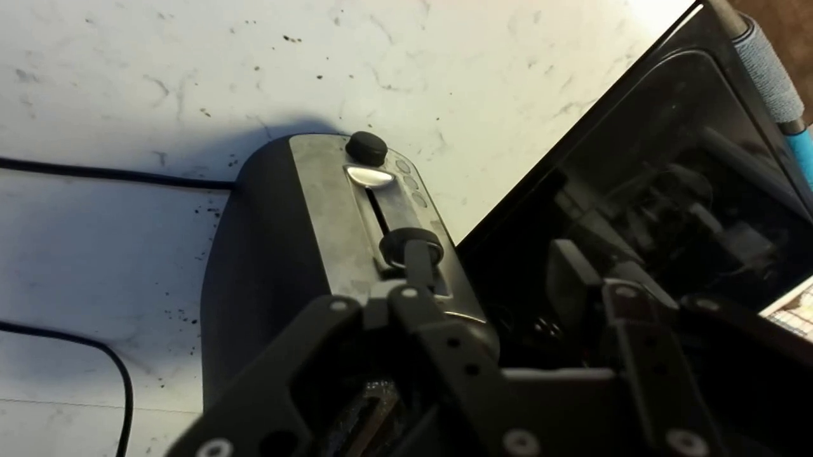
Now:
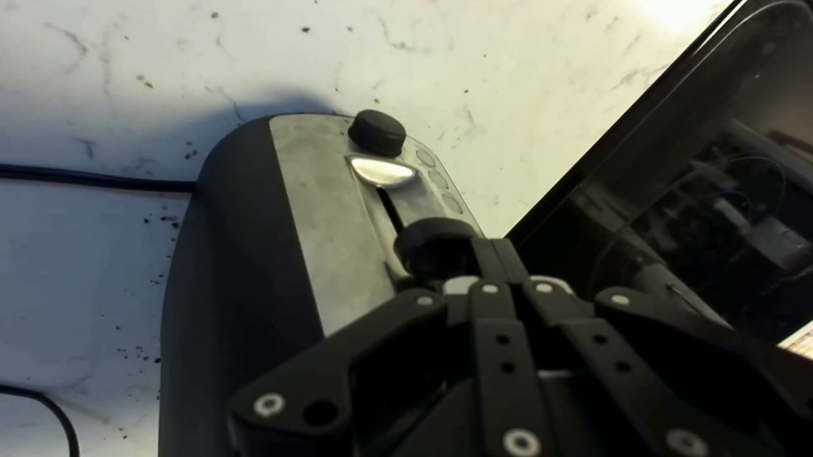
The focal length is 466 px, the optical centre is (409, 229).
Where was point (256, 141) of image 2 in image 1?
[280, 154]
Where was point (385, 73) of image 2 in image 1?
[376, 106]
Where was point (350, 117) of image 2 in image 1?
[348, 136]
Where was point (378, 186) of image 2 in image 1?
[366, 187]
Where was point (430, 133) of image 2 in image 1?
[411, 149]
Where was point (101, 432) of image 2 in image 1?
[145, 381]
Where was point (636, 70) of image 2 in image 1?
[571, 103]
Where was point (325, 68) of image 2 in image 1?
[332, 103]
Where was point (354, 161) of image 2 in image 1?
[349, 169]
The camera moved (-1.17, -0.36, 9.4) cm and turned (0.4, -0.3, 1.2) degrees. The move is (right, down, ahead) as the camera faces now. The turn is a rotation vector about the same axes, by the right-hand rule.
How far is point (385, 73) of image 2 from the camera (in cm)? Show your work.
In image 1: (376, 106)
Lens distortion: small
Corrected for the turn = (376, 106) rotated by (-0.4, 0.3, -1.2) degrees = (376, 110)
Parallax in y = 110 - 73 = 37 px
Pixels from centre = 110 - 229 = -119 px
Depth = (focal length * move down - pixels from centre * move ahead) / parallax = (466 * (-0.36) - (-119) * 9.4) / 37 = (-167.76 - (-1118.6)) / 37 = 950.84 / 37 = 25.7 cm
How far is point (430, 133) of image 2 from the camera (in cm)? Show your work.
In image 1: (411, 149)
Lens distortion: small
Corrected for the turn = (411, 149) rotated by (-0.4, 0.3, -1.2) degrees = (412, 152)
Parallax in y = 152 - 133 = 19 px
Pixels from centre = 152 - 229 = -77 px
Depth = (focal length * move down - pixels from centre * move ahead) / parallax = (466 * (-0.36) - (-77) * 9.4) / 19 = (-167.76 - (-723.8)) / 19 = 556.04 / 19 = 29.3 cm
